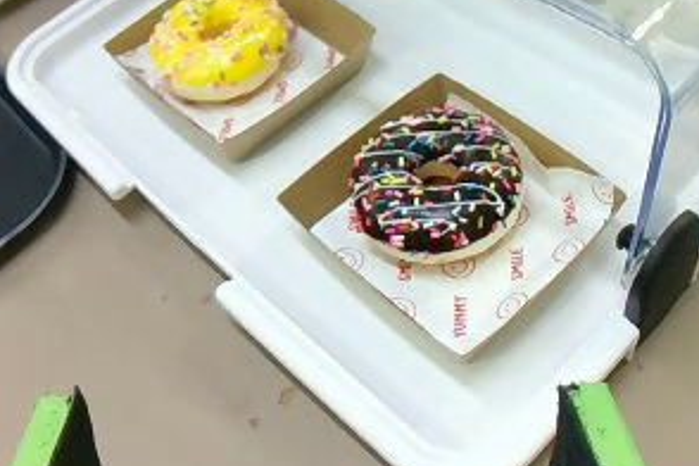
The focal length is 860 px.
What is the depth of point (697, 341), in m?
0.42
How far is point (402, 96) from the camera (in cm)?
50.1
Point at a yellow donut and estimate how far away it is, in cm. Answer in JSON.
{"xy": [222, 41], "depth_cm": 54.8}
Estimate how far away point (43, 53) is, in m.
0.59
